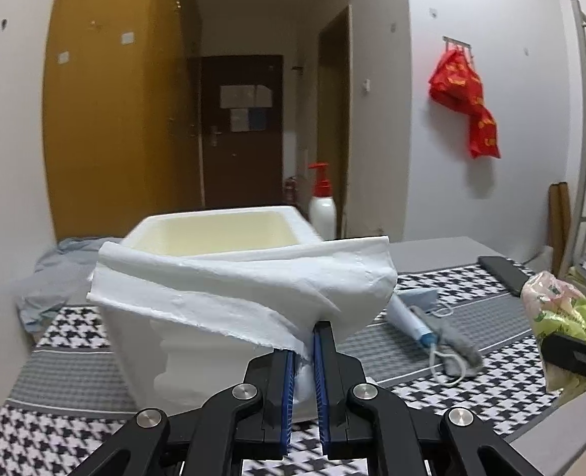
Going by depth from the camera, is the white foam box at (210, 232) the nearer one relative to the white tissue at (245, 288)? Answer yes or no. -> no
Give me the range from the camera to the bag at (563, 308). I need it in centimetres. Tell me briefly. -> Seen from the camera, the bag at (563, 308) lies at a depth of 12.7 cm.
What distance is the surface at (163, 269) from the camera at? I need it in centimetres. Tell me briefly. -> The estimated depth of the surface at (163, 269) from the camera is 9.9 cm.
